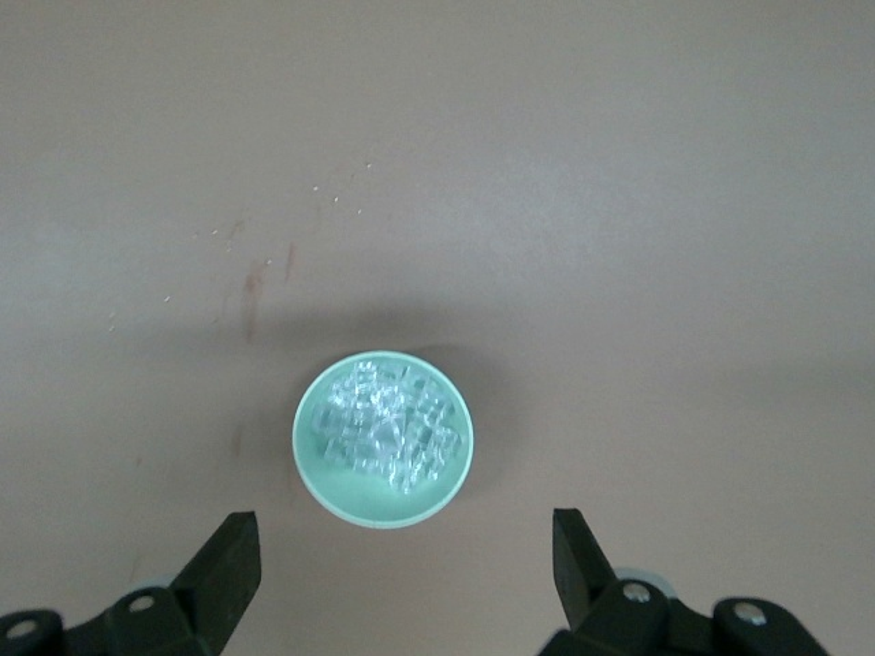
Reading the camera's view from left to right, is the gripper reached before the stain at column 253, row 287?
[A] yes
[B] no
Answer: [B]
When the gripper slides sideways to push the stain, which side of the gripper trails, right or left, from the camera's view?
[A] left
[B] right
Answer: [B]
